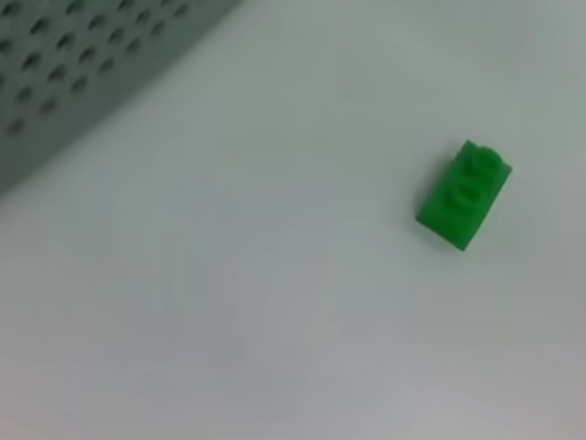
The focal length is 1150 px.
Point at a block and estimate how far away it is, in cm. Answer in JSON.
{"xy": [465, 192], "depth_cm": 31.9}
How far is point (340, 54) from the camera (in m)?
0.355
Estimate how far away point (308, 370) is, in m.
0.276
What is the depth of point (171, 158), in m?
0.308
